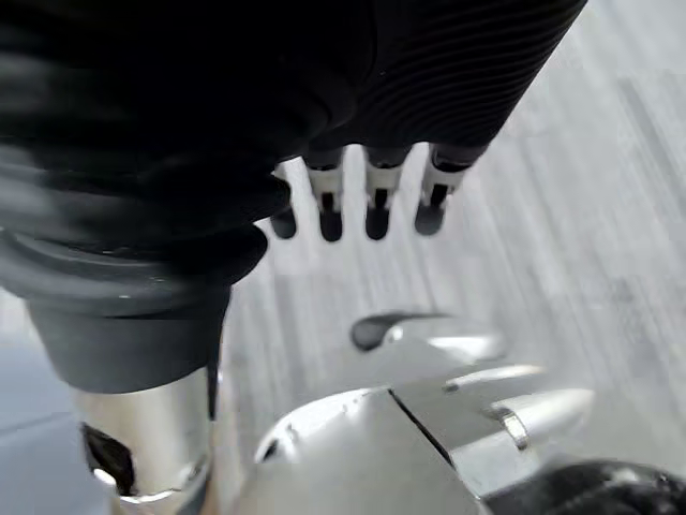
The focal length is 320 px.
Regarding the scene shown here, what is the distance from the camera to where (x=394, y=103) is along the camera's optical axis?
7.6cm

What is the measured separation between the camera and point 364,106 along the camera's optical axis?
79mm

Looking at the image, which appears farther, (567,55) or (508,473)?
(567,55)

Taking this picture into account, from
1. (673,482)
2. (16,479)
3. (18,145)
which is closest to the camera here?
(18,145)

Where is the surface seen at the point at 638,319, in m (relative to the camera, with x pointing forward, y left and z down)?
(0.530, -0.494, 0.079)

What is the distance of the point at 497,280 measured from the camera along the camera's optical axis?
0.576m

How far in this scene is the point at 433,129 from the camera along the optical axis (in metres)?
0.088

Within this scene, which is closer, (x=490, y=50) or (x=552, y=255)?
(x=490, y=50)

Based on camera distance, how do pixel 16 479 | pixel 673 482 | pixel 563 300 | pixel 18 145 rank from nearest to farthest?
pixel 18 145
pixel 673 482
pixel 16 479
pixel 563 300

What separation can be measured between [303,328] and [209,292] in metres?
0.555

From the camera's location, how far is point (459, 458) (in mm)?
145

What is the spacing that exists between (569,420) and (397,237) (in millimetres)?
474

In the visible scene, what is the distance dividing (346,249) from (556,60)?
1.825ft

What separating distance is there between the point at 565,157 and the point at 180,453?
0.732 metres

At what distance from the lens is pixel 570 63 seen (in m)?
0.632

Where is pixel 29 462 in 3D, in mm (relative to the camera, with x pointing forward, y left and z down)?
(338, 327, 205)

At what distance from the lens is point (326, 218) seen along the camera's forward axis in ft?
0.677

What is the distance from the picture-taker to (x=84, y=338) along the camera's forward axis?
7.1 cm

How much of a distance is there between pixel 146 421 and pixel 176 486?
43mm

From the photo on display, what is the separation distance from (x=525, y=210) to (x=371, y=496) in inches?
23.66

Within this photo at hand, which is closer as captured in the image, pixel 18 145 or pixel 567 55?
pixel 18 145

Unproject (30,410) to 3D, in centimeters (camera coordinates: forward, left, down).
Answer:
(35.4, 33.8, 15.4)

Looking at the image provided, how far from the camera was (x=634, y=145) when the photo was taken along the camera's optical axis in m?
0.584
